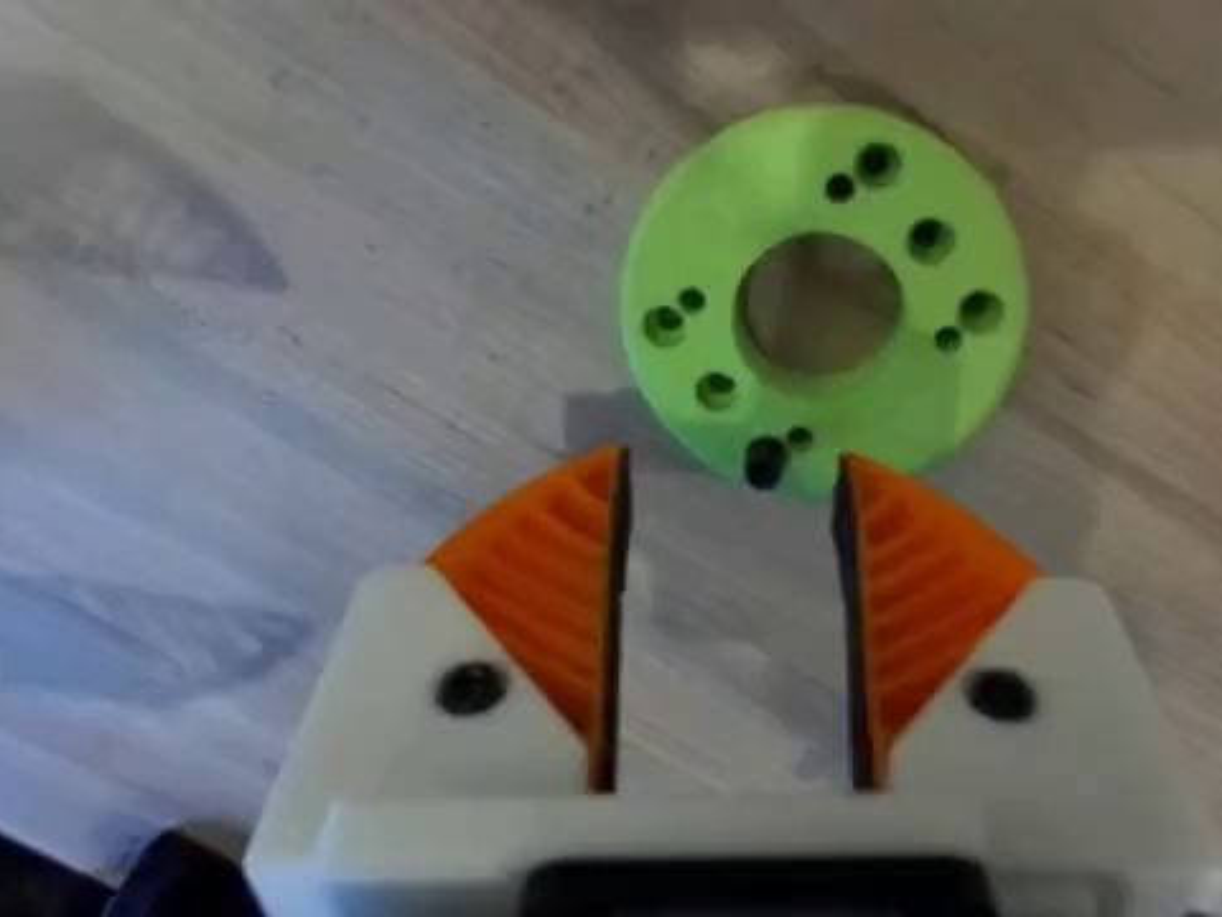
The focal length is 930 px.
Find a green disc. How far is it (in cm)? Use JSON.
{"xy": [831, 169], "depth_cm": 19.0}
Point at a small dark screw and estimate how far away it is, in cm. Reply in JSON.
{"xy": [1001, 696], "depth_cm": 15.1}
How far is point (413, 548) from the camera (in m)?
0.259
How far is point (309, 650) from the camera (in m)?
0.276
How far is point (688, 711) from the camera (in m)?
0.272
